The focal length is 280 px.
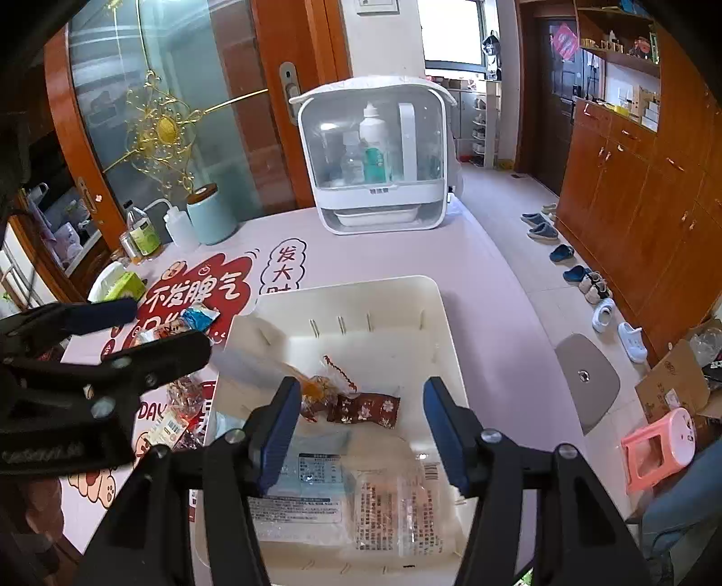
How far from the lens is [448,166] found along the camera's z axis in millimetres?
427

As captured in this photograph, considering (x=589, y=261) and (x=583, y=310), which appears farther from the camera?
(x=589, y=261)

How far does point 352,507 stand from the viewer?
0.210m

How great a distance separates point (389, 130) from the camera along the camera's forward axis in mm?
407

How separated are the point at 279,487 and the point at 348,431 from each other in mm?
99

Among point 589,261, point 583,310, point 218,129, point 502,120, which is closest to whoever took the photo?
point 218,129

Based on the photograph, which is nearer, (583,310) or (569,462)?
(569,462)

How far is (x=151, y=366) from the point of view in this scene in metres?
0.079

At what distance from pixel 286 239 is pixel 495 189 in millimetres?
2340

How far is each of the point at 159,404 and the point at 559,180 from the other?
312.3 centimetres

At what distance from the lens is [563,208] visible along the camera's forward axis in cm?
153.6

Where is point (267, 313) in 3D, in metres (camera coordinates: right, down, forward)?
(-0.124, 0.004, 0.349)

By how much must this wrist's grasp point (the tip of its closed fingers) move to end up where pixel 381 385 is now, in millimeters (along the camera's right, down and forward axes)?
(23, 54, 194)

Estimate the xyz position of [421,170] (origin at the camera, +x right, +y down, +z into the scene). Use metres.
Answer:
(0.105, -0.244, 0.431)

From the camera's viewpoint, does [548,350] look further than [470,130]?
No

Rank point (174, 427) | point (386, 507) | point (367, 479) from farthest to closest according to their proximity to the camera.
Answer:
point (174, 427) → point (367, 479) → point (386, 507)

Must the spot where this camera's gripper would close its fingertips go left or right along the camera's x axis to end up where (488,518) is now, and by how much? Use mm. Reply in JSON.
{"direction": "right", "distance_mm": 27}

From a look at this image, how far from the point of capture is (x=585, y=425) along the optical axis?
48.6cm

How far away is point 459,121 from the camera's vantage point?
238.6 centimetres

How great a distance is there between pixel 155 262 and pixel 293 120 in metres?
0.544

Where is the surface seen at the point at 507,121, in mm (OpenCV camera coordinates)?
(1550, -2005, 2120)

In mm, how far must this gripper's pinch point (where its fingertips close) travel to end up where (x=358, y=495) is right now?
153

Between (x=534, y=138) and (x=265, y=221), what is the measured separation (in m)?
3.026

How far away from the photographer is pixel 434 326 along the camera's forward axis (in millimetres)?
317

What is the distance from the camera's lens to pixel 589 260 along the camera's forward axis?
136.8cm

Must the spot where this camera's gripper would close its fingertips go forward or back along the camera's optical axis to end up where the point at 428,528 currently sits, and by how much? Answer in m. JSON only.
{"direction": "forward", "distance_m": 0.045}

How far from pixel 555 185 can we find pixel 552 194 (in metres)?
0.120
